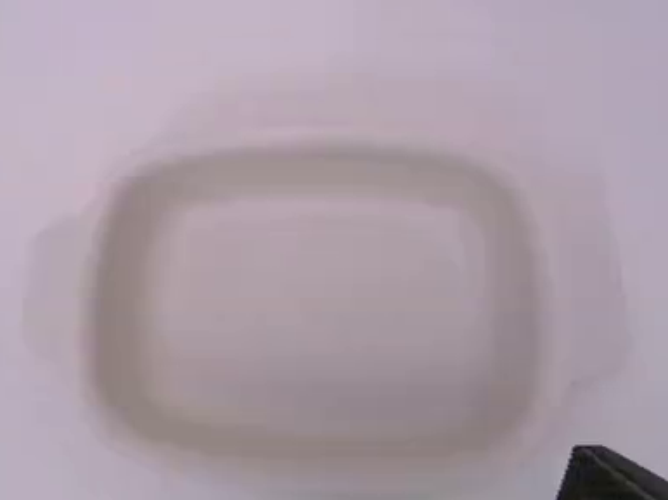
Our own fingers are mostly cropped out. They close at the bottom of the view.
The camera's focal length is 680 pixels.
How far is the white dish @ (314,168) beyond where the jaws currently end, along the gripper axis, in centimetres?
22.3 centimetres

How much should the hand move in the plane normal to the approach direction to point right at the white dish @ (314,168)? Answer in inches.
right 1.3 inches and down 1.3 inches

